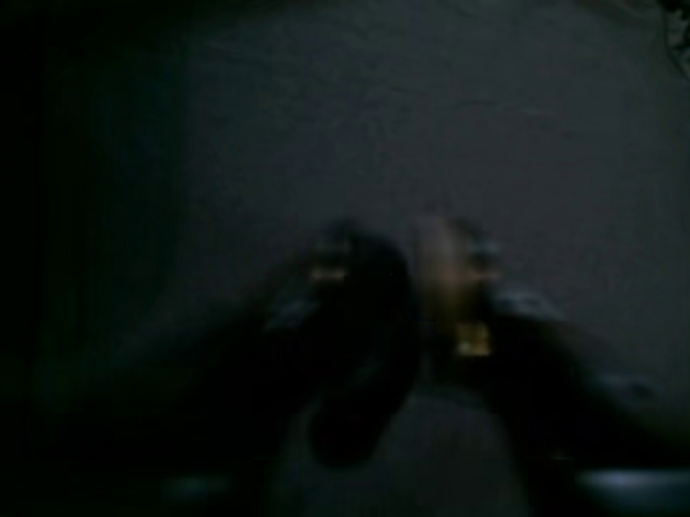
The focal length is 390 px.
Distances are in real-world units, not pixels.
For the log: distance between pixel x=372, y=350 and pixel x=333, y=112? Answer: 15.0 cm
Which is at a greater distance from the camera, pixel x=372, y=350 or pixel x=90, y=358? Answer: pixel x=90, y=358
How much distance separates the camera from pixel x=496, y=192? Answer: 27.0 cm
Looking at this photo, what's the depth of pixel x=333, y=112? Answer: 23.8 cm
